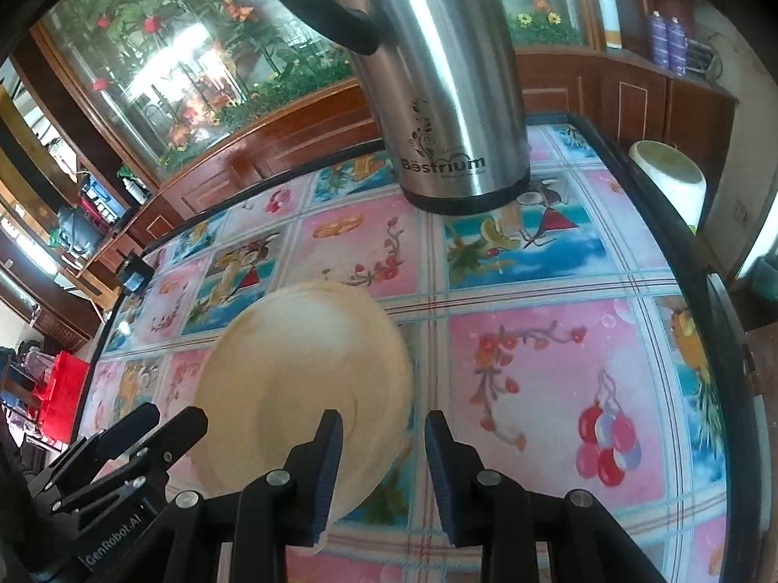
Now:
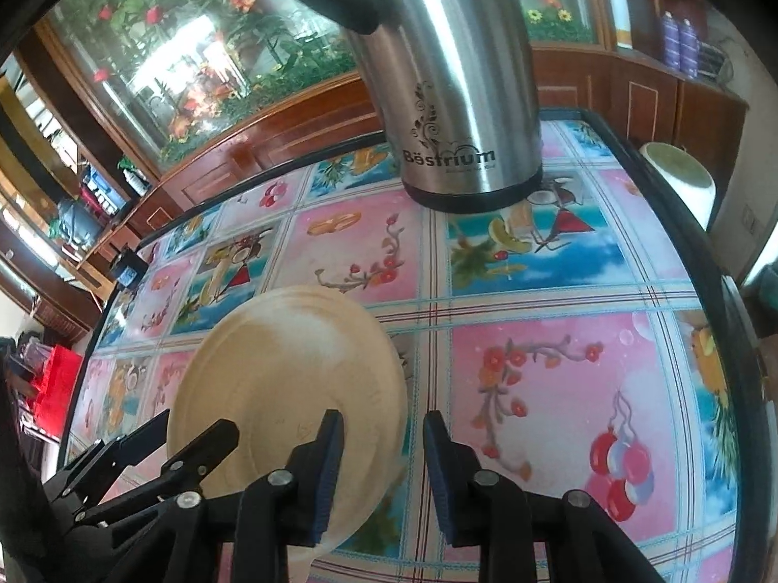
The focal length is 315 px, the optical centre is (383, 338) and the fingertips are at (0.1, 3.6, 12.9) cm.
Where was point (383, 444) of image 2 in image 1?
[389, 424]
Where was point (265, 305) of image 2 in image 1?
[279, 300]
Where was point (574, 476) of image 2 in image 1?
[565, 446]
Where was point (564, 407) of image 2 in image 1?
[553, 384]
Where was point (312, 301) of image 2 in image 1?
[324, 295]
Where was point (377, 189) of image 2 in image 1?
[377, 194]
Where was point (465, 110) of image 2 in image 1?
[457, 121]
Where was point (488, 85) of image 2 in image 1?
[478, 97]
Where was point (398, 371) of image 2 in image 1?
[402, 358]
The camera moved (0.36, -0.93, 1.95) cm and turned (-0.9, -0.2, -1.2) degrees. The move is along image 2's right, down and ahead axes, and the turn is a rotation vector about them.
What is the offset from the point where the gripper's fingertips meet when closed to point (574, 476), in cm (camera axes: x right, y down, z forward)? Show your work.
Match in image 1: (565, 446)
Lens distortion: too large to triangulate
Depth by eye ~ 11.7 cm
Right of the camera ~ 9.0 cm
Down from the camera ~ 6.5 cm
From the fingertips = (right, down, depth) - fingertips = (9.0, 6.5, 11.7) - (0.1, 3.6, 12.9) = (8.9, 2.9, -1.2) cm
If I closed now, would that point be between the fingertips? no
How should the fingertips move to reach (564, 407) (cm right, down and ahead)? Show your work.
Match in image 1: (553, 384)
Lens distortion: too large to triangulate
Depth by eye ~ 13.5 cm
Right of the camera ~ 9.0 cm
Down from the camera ~ 3.5 cm
From the fingertips = (right, down, depth) - fingertips = (9.0, 3.5, 13.5) - (0.1, 3.6, 12.9) = (8.9, -0.1, 0.6) cm
If I closed now, would that point be between the fingertips? no
